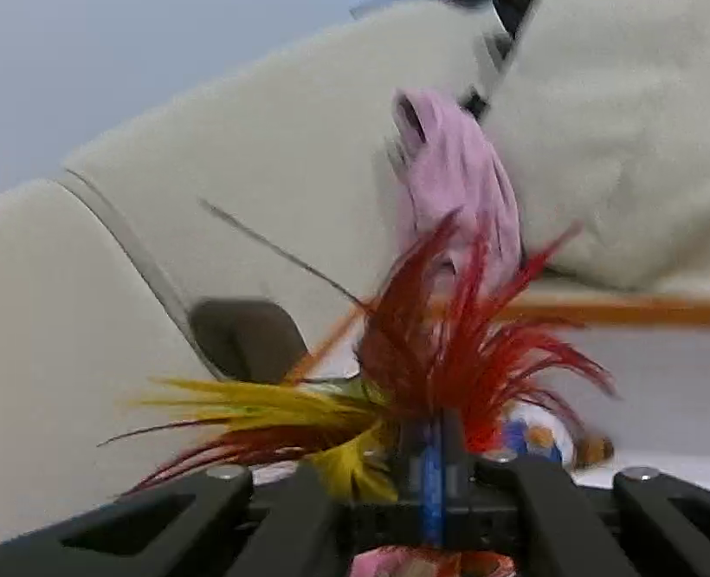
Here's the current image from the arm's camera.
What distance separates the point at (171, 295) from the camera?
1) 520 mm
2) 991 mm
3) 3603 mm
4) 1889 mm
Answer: 1) 520 mm
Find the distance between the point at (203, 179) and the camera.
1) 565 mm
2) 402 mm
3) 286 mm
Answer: 1) 565 mm
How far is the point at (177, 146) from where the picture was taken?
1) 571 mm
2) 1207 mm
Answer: 1) 571 mm
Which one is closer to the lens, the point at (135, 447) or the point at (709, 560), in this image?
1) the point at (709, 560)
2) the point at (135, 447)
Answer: 1) the point at (709, 560)
